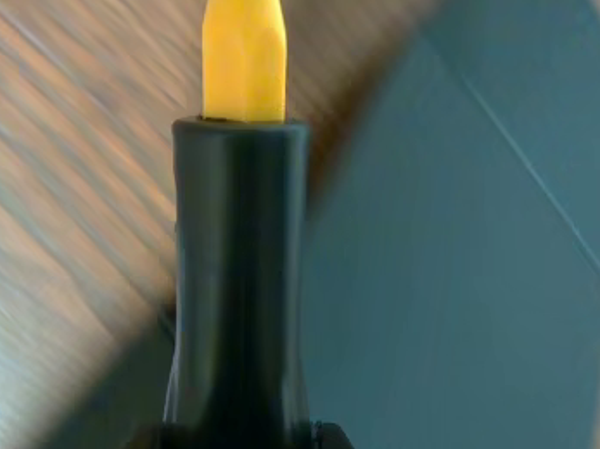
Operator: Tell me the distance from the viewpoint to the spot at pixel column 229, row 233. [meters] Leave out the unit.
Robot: 0.071
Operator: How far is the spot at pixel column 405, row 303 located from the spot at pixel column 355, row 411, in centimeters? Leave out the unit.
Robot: 5.7
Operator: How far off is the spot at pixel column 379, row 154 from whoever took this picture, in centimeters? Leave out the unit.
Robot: 25.1
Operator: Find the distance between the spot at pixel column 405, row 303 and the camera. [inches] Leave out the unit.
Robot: 10.6
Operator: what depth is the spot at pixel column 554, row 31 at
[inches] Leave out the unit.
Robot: 11.0
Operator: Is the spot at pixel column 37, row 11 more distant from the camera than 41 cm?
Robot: no
